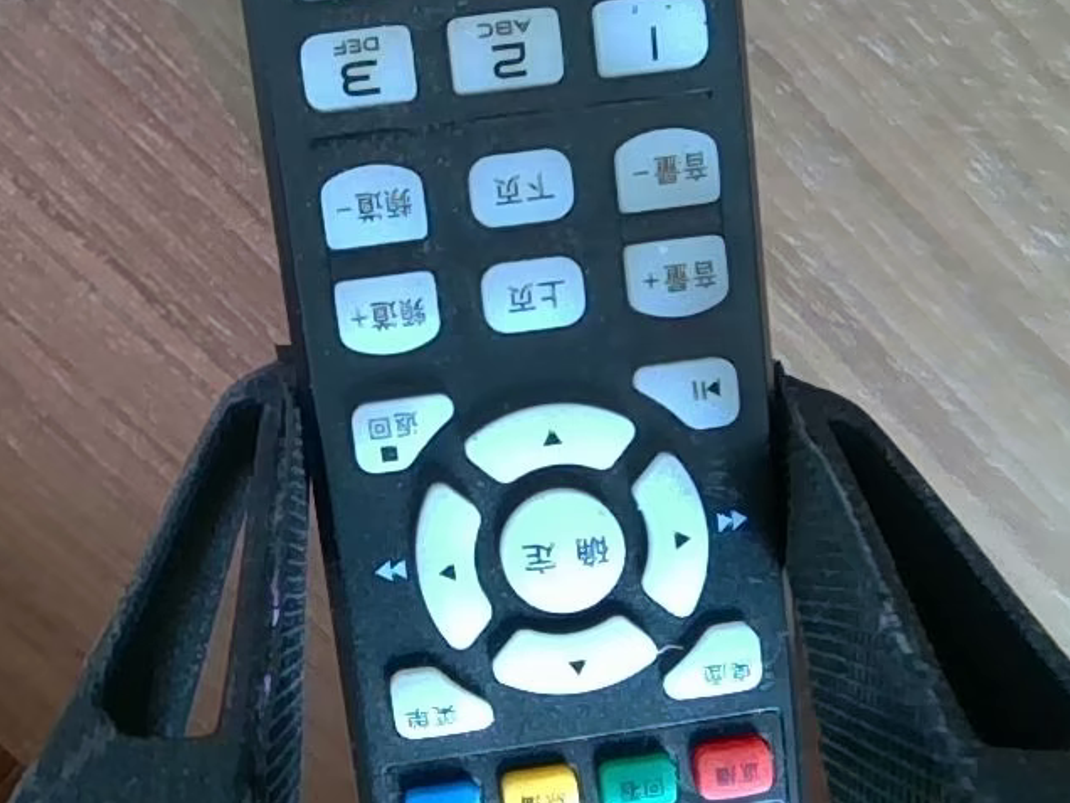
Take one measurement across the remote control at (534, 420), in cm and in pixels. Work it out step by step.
Physical size ~ 4.6 cm
Endpoints: (311, 439), (767, 401)
Size in pixels = sqrt((767 - 311)**2 + (439 - 401)**2) = 458 px
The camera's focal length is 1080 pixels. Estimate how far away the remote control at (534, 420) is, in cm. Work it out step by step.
Distance = focal length * physical size / size in pixels = 1080 * 4.6 / 458 = 10.8 cm
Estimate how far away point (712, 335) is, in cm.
10.8
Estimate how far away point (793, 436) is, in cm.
10.7
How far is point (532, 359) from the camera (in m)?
0.108
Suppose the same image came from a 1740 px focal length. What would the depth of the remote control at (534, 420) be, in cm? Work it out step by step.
Distance = focal length * physical size / size in pixels = 1740 * 4.6 / 458 = 17.5 cm
